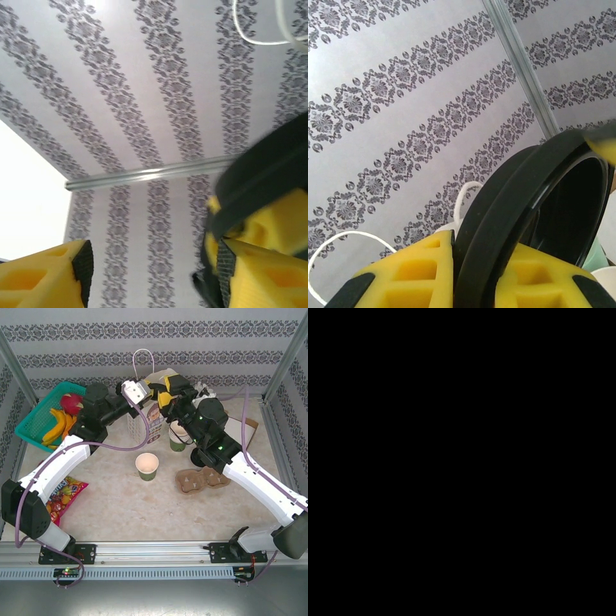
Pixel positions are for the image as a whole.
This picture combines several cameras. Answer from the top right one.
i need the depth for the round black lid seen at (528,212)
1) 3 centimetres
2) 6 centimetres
2

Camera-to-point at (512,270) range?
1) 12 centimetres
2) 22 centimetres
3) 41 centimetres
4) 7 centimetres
4

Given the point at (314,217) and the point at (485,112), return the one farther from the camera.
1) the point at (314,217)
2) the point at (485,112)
2

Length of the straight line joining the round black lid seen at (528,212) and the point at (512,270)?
2 centimetres

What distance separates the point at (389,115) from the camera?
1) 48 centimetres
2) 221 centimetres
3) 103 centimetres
1

